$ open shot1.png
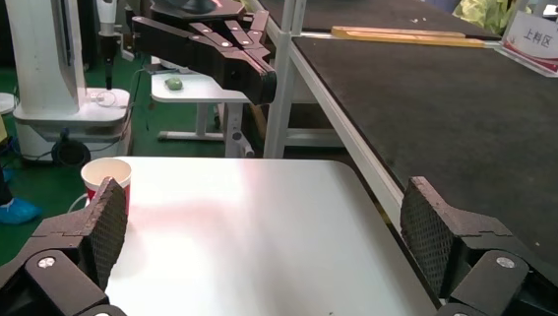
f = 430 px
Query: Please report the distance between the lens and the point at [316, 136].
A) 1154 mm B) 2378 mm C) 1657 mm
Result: A
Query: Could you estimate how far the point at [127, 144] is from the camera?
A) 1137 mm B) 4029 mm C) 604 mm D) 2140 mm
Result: D
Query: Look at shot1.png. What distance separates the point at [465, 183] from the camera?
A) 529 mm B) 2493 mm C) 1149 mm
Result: A
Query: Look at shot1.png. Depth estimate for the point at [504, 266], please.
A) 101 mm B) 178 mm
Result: A
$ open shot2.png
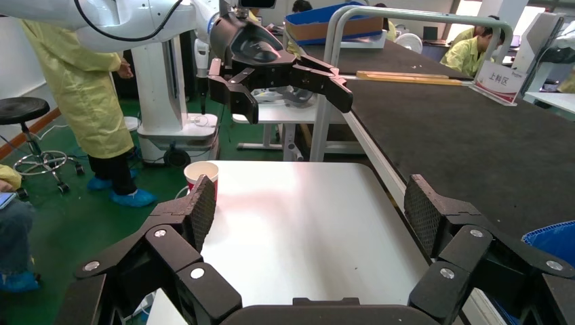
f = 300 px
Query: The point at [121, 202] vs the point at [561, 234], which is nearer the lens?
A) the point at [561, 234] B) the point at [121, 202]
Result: A
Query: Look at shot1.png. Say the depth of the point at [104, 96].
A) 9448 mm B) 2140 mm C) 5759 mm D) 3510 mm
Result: B
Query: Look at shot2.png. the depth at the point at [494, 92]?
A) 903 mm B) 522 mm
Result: A
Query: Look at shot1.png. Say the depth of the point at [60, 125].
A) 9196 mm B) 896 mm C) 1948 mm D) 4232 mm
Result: C
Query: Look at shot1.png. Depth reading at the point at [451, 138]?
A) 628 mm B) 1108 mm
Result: A
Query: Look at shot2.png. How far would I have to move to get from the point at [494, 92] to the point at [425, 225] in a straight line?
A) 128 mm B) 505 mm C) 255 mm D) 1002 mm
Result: D
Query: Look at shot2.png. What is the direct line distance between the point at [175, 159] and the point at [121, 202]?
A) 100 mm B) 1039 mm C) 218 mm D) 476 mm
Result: D
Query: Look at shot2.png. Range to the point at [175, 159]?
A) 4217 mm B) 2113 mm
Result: B
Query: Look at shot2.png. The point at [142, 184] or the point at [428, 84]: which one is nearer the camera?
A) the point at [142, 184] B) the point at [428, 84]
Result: B
